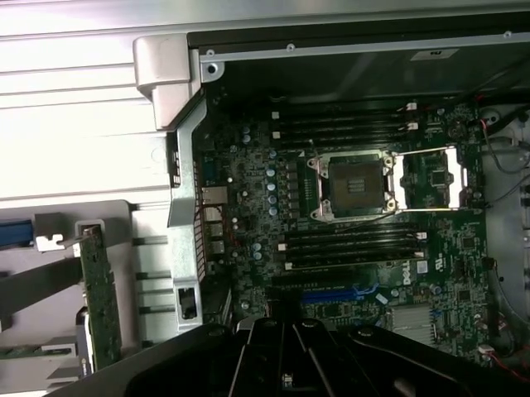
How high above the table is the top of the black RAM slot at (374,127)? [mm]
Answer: 25
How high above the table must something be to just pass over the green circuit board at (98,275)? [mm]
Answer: 78
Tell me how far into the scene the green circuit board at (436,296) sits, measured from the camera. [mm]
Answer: 359
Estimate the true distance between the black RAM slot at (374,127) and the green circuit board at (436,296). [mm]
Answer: 199
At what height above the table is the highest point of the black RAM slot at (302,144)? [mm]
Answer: 21
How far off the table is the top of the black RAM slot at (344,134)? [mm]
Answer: 24
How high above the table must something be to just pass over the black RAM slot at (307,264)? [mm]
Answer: 38
